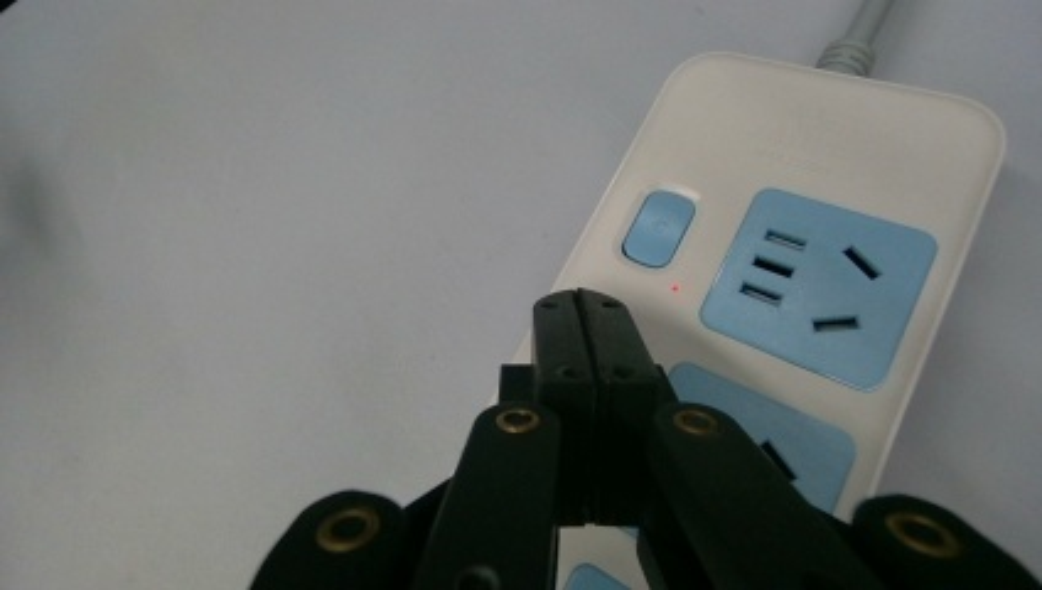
Input: Quick check: width of the small blue switch at (657, 229)?
Output: About 1.0 cm
Input: I want to know how far the power strip at (775, 239) is from the small blue switch at (657, 229).
Output: About 2.4 cm
Input: Length of the small blue switch at (657, 229) (longest side)?
Output: About 1.8 cm
